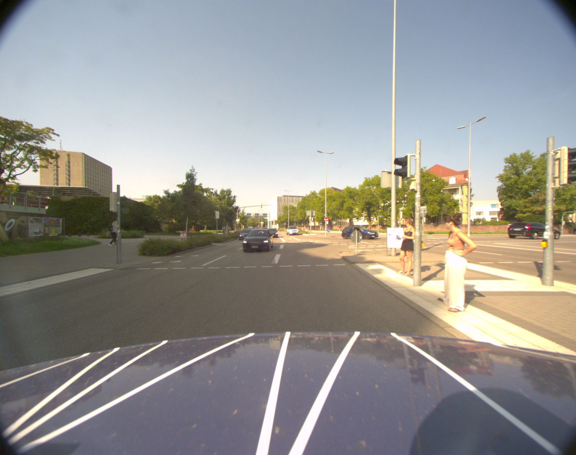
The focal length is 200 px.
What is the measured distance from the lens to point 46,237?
14995mm

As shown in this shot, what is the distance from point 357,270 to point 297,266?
244cm

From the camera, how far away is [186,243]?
14.1 m

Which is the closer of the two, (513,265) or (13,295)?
(13,295)

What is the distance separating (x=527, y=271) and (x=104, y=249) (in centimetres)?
2198

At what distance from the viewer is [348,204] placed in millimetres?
71269

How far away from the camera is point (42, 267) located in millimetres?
8453

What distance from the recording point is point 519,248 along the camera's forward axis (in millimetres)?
12316

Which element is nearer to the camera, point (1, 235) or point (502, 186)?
point (1, 235)

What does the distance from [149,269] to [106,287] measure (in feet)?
8.29

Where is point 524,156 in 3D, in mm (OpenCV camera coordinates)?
(65056, -19521, 56358)

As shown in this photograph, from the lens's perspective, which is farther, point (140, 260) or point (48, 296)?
point (140, 260)

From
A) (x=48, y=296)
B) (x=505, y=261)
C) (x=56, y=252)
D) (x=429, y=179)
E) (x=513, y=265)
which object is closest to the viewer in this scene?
(x=48, y=296)

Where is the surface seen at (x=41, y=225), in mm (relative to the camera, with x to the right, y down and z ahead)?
(-16611, -106, 13841)

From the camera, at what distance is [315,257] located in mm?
10779

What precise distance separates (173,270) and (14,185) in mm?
44626

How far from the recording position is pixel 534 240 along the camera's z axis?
18.5 meters

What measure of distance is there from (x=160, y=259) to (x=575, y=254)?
2081cm

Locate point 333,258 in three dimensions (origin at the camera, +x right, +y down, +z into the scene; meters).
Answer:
(2.26, 1.57, 10.10)

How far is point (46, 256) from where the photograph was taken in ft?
35.7

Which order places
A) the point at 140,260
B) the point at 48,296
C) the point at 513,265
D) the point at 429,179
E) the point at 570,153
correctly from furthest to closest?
the point at 429,179 > the point at 140,260 > the point at 513,265 > the point at 48,296 > the point at 570,153

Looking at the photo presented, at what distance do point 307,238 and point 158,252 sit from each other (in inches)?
763

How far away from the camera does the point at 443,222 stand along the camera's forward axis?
67.8 m
